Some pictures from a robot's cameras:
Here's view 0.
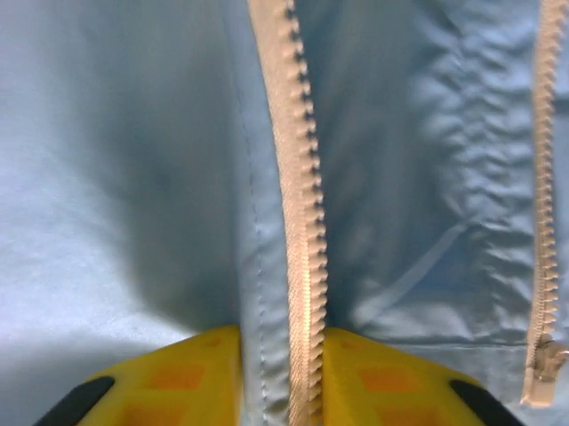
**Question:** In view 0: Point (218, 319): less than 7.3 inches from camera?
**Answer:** yes

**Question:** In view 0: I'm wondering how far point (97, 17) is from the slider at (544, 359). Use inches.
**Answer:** 6 inches

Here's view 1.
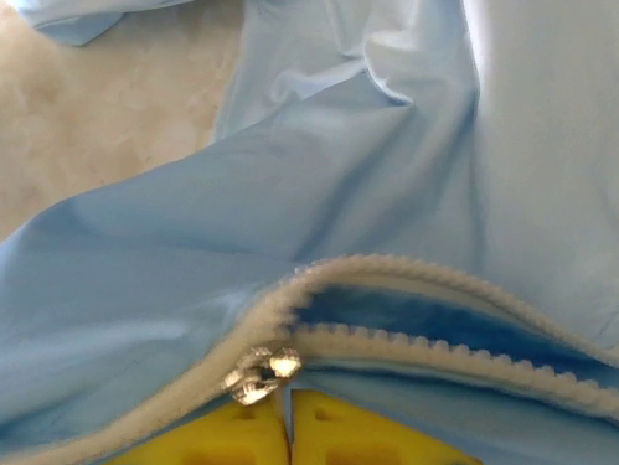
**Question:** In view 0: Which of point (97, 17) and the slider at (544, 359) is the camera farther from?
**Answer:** the slider at (544, 359)

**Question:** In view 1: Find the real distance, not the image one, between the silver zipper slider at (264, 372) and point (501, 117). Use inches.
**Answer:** 6 inches

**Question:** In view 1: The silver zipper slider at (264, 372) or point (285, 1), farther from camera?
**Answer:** point (285, 1)

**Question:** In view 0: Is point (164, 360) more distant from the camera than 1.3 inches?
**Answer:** yes

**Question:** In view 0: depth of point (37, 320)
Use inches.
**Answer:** 4 inches

